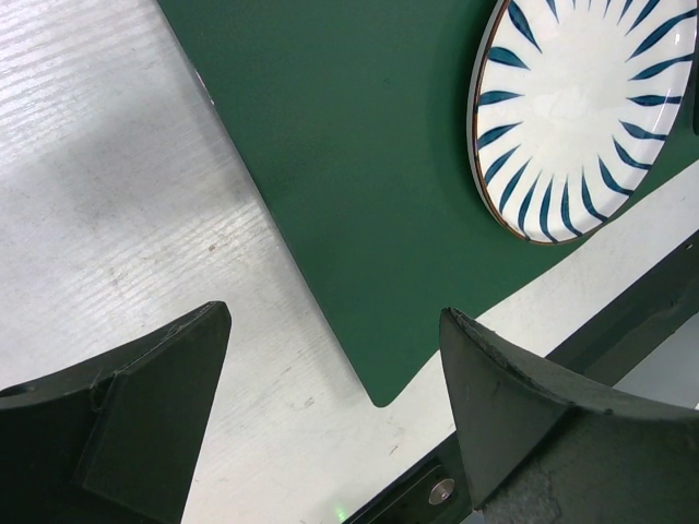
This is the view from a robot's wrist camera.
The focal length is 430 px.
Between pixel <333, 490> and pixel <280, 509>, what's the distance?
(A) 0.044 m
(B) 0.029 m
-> (A) 0.044 m
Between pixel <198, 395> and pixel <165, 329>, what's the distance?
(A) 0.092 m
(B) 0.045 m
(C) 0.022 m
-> (C) 0.022 m
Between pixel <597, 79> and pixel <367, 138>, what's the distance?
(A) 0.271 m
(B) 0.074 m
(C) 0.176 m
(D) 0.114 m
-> (C) 0.176 m
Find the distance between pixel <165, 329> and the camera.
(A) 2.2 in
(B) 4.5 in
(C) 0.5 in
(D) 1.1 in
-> (B) 4.5 in
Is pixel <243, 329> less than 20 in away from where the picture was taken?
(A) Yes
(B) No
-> (A) Yes
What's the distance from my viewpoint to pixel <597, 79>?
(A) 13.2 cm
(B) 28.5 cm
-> (B) 28.5 cm
